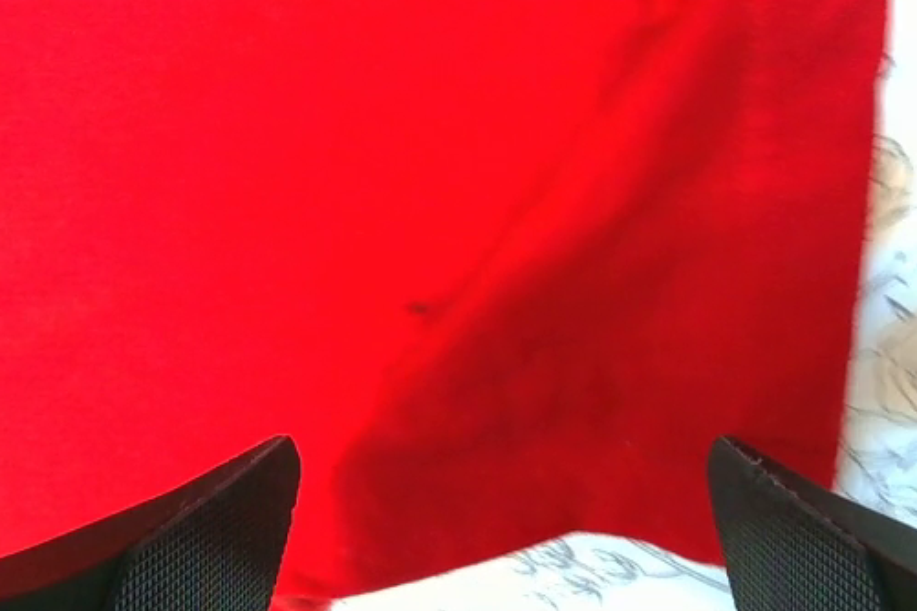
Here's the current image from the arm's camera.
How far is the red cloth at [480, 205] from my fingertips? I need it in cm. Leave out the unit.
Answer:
5.1
